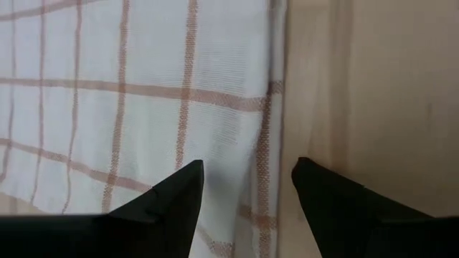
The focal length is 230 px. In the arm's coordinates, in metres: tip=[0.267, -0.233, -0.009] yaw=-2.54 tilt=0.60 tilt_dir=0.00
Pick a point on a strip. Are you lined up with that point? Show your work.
Strip: pixel (32, 11)
Going straight down, the gripper lands at: (252, 172)
Gap right in the image ~ -0.199 m
Gap up in the image ~ 0.118 m
Image right, in the arm's axes = (cos(yaw), sin(yaw)) = (cos(-2.54), sin(-2.54)) = (-0.824, -0.566)
Image up, in the arm's axes = (-sin(yaw), cos(yaw)) = (0.566, -0.824)
Move = gap right * image right + gap up * image up = -0.199 * (-0.824, -0.566) + 0.118 * (0.566, -0.824) = (0.231, 0.015) m
New position = tip + move = (0.267, -0.233) + (0.231, 0.015) = (0.498, -0.218) m
Distance to move = sqrt(0.231**2 + 0.015**2) = 0.231 m
Lined up (within 0.02 m)? 0.231 >= 0.02, so no
